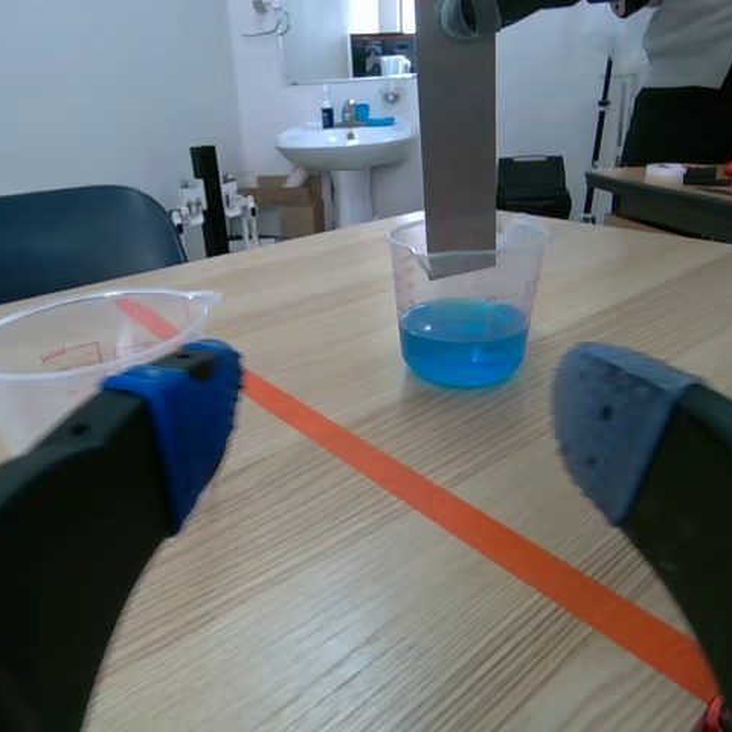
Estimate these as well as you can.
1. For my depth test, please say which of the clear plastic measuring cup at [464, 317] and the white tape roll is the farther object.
the white tape roll
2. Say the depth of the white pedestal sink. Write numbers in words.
two hundred forty-one centimetres
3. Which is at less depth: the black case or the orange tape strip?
the orange tape strip
